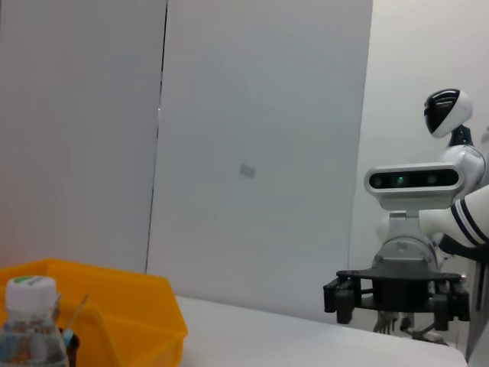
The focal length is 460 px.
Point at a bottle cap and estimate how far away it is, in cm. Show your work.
Position in the image: (31, 294)
Opposite edges: (30, 276), (30, 312)
Apparent size = 312 - 276 = 36 px
Physical size ≈ 2.5 cm
Distance from the camera = focal length × physical size / apparent size = 460 × 2.5 / 36 = 31.9 cm
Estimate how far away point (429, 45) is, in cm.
256.2
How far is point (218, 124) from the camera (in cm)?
91.4
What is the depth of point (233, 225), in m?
0.91
